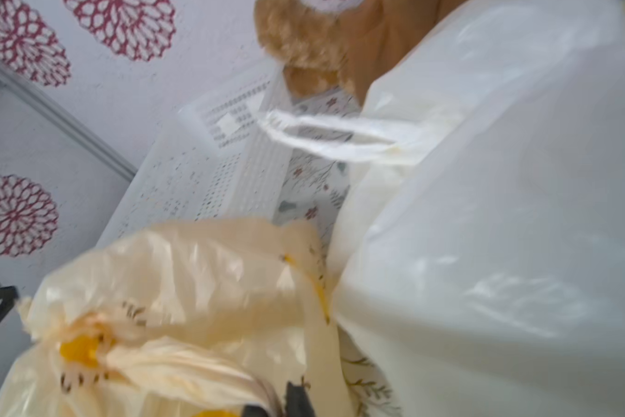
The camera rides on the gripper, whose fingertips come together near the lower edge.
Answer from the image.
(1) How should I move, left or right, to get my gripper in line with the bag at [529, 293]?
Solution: It's right for the bag at [529, 293].
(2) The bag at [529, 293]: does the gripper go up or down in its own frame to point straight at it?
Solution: Go up.
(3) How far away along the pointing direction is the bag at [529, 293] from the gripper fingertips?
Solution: Around 1.1 centimeters to go.
